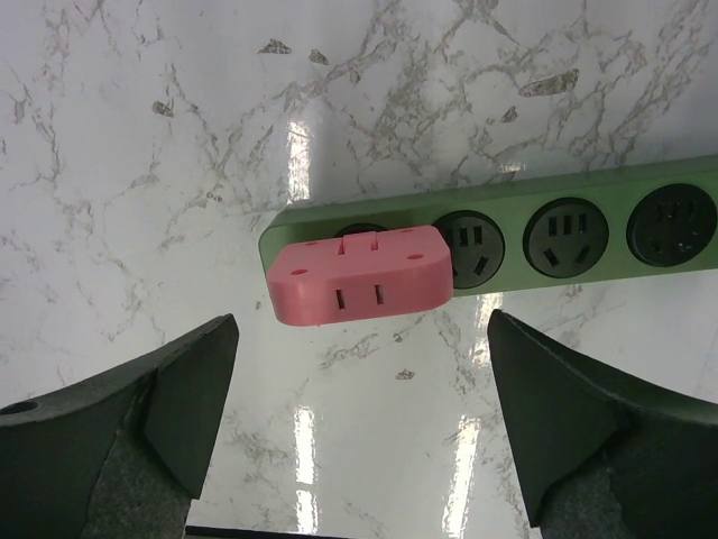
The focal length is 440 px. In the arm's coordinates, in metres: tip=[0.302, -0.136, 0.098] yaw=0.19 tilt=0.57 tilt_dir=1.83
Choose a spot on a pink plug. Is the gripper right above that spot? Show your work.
Pink plug: at (365, 275)
Spot straight below the gripper: (360, 326)
Offset right in the image ≈ 0.002 m
Offset up in the image ≈ 0.019 m
Image right, in the arm's axes = (cos(yaw), sin(yaw)) = (cos(0.19), sin(0.19)) = (0.982, 0.189)
Image up, in the arm's axes = (-sin(yaw), cos(yaw)) = (-0.189, 0.982)
Move = offset right · image right + offset up · image up = 0.002 · (0.982, 0.189) + 0.019 · (-0.189, 0.982) = (-0.002, 0.019) m
Target = tip + move = (0.302, -0.136) + (-0.002, 0.019) = (0.300, -0.117) m
Length of the move = √((-0.002)² + 0.019²) = 0.019 m
Lined up (within 0.02 m)? 0.019 < 0.02, so yes
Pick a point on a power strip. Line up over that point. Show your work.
Power strip: at (619, 207)
Spot straight below the gripper: (360, 326)
Offset right in the image ≈ 0.109 m
Offset up in the image ≈ 0.032 m
Image right, in the arm's axes = (cos(yaw), sin(yaw)) = (cos(0.19), sin(0.19)) = (0.982, 0.189)
Image up, in the arm's axes = (-sin(yaw), cos(yaw)) = (-0.189, 0.982)
Move = offset right · image right + offset up · image up = 0.109 · (0.982, 0.189) + 0.032 · (-0.189, 0.982) = (0.101, 0.052) m
Target = tip + move = (0.302, -0.136) + (0.101, 0.052) = (0.403, -0.084) m
Length of the move = √(0.101² + 0.052²) = 0.114 m
Lined up before the move (within 0.02 m)? 0.114 ≥ 0.02, so no
